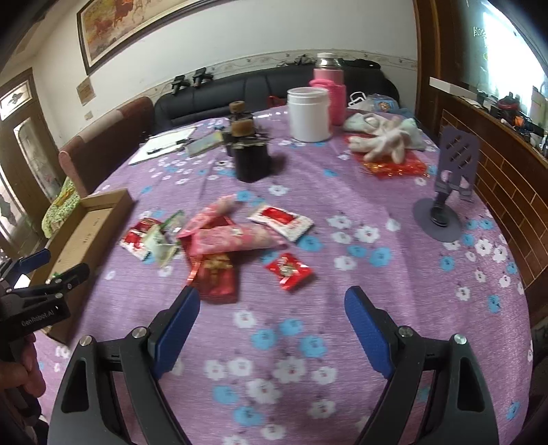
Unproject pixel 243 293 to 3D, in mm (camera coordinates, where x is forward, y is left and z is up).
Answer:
(199, 29, -62)

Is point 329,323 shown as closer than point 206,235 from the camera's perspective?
Yes

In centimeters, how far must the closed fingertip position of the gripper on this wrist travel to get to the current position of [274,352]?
7.2

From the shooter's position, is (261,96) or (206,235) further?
(261,96)

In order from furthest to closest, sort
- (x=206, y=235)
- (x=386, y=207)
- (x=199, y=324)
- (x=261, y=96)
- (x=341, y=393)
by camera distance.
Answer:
1. (x=261, y=96)
2. (x=386, y=207)
3. (x=206, y=235)
4. (x=199, y=324)
5. (x=341, y=393)

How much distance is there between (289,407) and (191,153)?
0.500 metres

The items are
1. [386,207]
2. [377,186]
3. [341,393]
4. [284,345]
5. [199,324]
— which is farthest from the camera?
[377,186]

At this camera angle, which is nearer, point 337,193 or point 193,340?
point 193,340

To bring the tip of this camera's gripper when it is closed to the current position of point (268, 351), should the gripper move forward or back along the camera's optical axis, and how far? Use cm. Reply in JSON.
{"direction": "forward", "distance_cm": 2.8}

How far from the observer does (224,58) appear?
1199 millimetres

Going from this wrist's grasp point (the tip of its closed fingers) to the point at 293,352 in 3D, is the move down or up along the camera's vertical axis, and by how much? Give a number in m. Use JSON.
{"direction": "down", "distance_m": 0.065}

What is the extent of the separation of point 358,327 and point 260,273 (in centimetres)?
13.3

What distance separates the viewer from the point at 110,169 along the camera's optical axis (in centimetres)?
115.1

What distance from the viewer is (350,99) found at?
1.126 meters

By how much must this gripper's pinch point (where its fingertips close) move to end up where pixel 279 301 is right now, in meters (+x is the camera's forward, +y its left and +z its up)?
(0.059, -0.006, -0.030)

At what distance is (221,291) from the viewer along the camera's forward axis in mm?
192

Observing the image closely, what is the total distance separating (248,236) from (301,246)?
58 mm

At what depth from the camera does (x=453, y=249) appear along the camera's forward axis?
0.187 meters

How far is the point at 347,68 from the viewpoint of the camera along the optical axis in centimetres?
104.3

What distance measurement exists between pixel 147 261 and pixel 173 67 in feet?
6.093

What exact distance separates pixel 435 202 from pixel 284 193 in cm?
22.2

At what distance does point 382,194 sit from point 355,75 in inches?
52.20

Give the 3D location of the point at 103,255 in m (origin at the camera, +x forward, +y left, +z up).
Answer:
(0.264, 0.280, -0.042)

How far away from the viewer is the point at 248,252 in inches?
9.20

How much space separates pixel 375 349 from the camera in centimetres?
6.9

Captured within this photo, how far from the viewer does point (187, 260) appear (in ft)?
0.745

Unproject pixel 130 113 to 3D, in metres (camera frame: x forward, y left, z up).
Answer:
(1.227, 1.163, 0.951)
